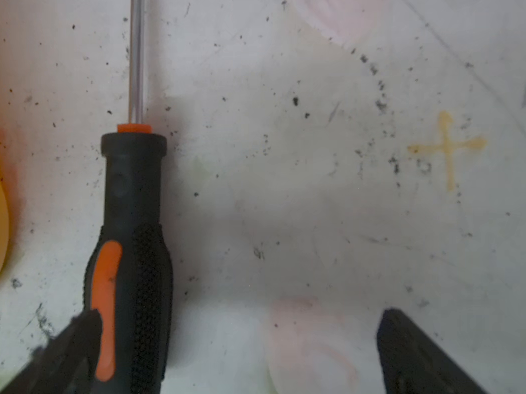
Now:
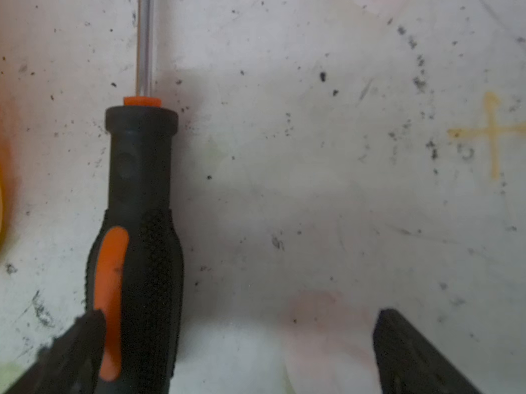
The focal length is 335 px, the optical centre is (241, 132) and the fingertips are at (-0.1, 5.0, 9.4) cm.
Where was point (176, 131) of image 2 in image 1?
[165, 153]
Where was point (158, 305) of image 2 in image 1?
[148, 311]
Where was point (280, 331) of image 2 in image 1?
[262, 335]
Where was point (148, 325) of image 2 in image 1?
[139, 329]
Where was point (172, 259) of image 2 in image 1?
[161, 269]
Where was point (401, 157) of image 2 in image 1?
[367, 172]
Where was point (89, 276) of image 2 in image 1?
[86, 287]
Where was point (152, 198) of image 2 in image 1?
[143, 214]
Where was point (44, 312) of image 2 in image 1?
[47, 323]
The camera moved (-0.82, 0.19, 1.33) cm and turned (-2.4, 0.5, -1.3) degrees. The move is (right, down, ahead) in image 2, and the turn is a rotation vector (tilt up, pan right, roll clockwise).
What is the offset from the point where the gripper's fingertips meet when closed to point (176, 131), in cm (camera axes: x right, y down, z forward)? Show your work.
Match in image 1: (165, 153)
Lens distortion: small
Without the rotation = (165, 153) rotated by (2.4, -0.5, 1.3) degrees = (162, 137)
Parallax in x = 162 - 176 = -14 px
Pixels from centre = 162 - 241 = -79 px
Depth = (focal length * move right - pixels from centre * move ahead) / parallax = (335 * (-0.82) - (-79) * 1.33) / (-14) = (-274.7 - (-105.07)) / (-14) = -169.63 / (-14) = 12.1 cm
Right of the camera = (x - centre x) * depth / focal length = (176 - 241) * 12.1 / 335 = -2.3 cm
Down from the camera = (y - centre y) * depth / focal length = (131 - 132) * 12.1 / 335 = 0.0 cm
Offset = (right, down, depth) - fingertips = (-2.3, 0.0, 12.1) - (-0.1, 5.0, 9.4) = (-2.2, -5.0, 2.7) cm
Between the fingers? no
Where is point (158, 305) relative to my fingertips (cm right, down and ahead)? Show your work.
Match in image 1: (148, 311)
Lens distortion: small
Without the rotation = (148, 311) rotated by (2.4, -0.5, 1.3) degrees = (143, 292)
Parallax in x = 143 - 158 = -15 px
Pixels from centre = 143 - 241 = -98 px
Depth = (focal length * move right - pixels from centre * move ahead) / parallax = (335 * (-0.82) - (-98) * 1.33) / (-15) = (-274.7 - (-130.34)) / (-15) = -144.36 / (-15) = 9.6 cm
Right of the camera: about -2.4 cm
Down from the camera: about 4.7 cm
Offset = (right, down, depth) - fingertips = (-2.4, 4.7, 9.6) - (-0.1, 5.0, 9.4) = (-2.3, -0.3, 0.2) cm
Between the fingers? maybe
